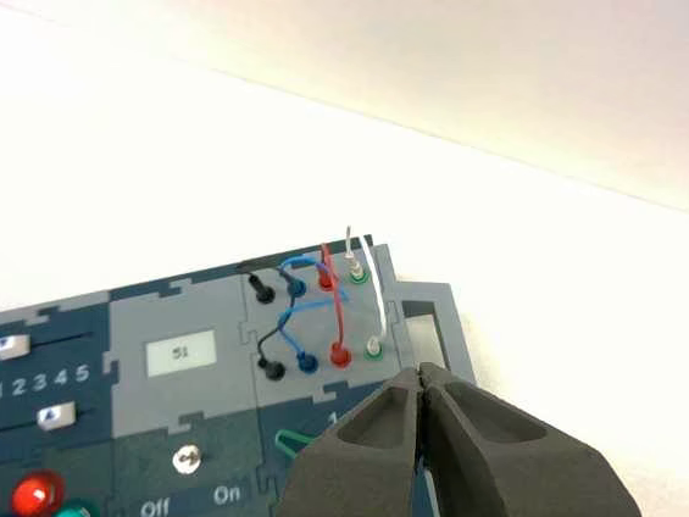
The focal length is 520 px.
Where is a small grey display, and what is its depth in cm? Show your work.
Location: (181, 355)
Opposite edges: (146, 361), (215, 346)
Size in pixels = sqrt((215 - 146)^2 + (361 - 346)^2) = 71 px
Actual size: about 5.0 cm
Distance = focal length * actual size / size in pixels = 520 * 5.0 / 71 = 36.6 cm
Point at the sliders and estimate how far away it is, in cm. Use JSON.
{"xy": [56, 417], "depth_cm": 33.8}
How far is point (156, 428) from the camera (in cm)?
34.6
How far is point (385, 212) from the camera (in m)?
0.488
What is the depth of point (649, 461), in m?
0.401
